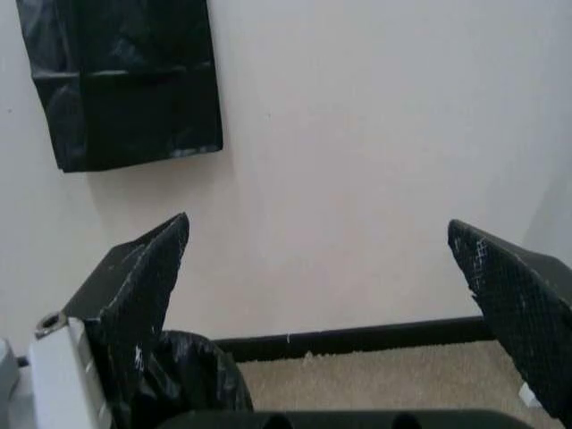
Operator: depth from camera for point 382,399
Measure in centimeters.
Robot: Around 61.4 cm.
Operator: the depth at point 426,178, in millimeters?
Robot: Around 582 mm.
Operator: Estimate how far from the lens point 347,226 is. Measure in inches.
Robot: Around 24.3 in.
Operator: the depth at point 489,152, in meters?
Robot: Around 0.564 m.
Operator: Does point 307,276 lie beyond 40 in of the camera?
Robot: No.
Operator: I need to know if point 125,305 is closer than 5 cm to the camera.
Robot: No.
